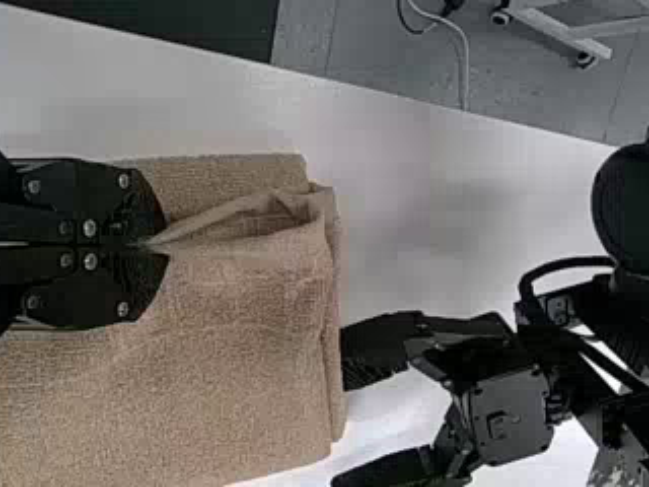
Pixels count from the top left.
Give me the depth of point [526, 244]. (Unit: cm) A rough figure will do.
40
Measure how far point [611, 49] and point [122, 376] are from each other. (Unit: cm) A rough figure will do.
192
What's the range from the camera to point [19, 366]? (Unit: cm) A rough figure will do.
21
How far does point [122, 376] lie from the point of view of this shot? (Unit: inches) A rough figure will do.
9
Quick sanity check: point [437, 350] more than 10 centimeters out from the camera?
yes
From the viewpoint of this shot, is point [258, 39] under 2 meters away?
yes
